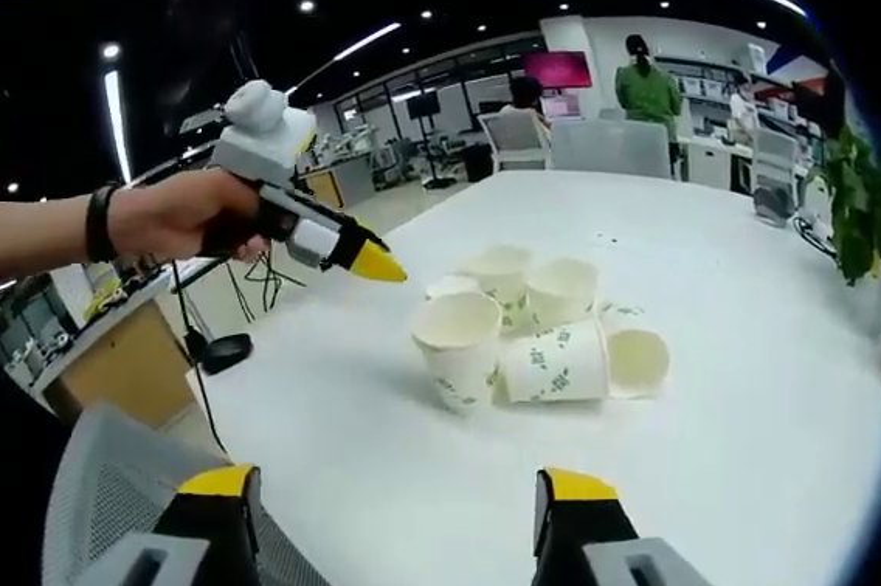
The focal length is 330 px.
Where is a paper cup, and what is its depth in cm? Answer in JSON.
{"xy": [453, 330], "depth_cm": 25.7}
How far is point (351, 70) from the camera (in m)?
4.67
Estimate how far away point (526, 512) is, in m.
0.19
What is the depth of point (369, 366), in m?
0.37
